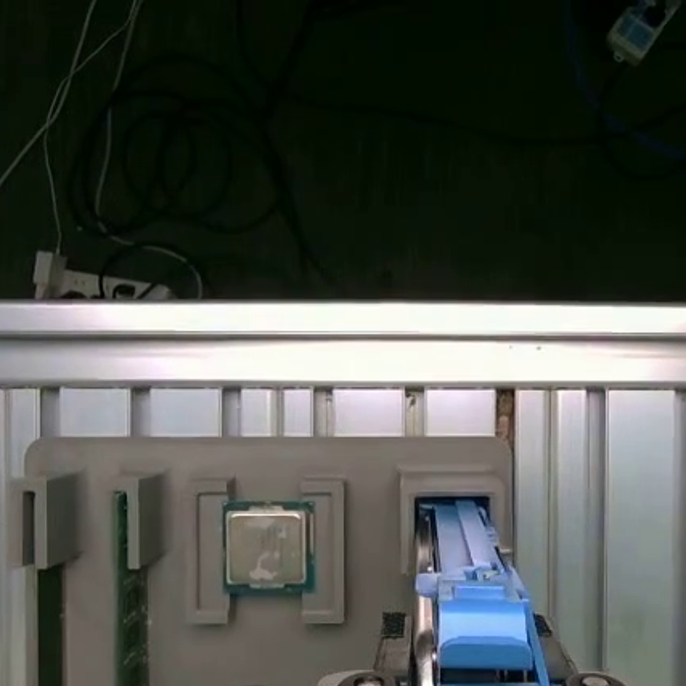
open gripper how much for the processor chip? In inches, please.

1.4 inches.

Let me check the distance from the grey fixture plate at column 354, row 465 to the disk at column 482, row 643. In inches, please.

6.2 inches.

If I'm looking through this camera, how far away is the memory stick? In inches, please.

9.8 inches.

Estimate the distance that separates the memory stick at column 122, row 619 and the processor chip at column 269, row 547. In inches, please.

2.5 inches.

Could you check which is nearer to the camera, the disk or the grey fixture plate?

The disk.

